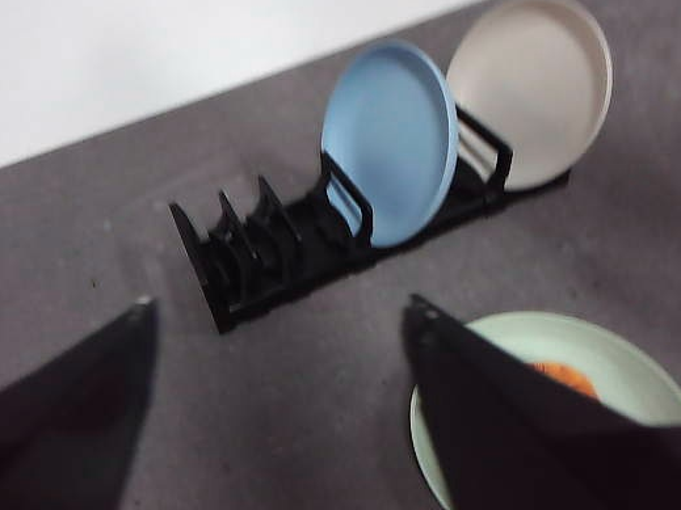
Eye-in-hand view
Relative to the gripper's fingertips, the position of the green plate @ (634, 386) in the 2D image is lower.
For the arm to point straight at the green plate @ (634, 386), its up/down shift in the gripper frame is 22.9 cm down.
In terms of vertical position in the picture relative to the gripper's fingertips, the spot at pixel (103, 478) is further down.
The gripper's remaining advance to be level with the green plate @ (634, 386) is 26.9 cm.
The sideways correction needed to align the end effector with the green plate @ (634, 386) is 27.4 cm right.
